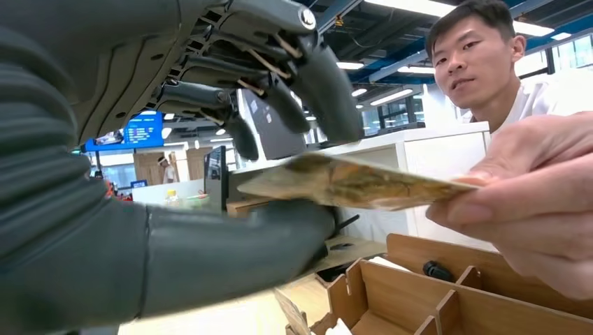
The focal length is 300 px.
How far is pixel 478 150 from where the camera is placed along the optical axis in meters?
0.456

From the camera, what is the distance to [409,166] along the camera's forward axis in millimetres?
399
